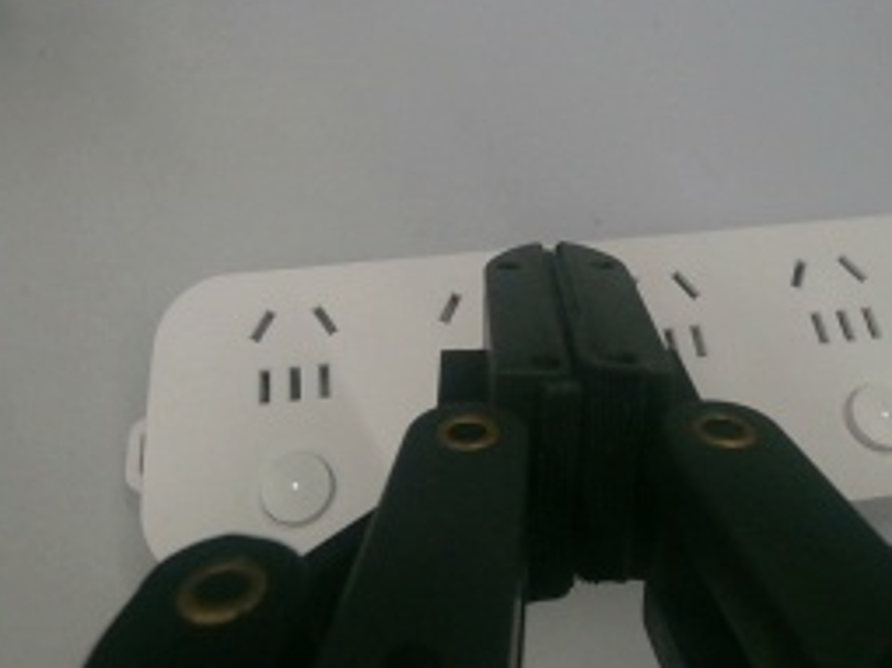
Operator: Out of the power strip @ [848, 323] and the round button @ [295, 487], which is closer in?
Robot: round button
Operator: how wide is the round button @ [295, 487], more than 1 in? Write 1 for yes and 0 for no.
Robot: 0
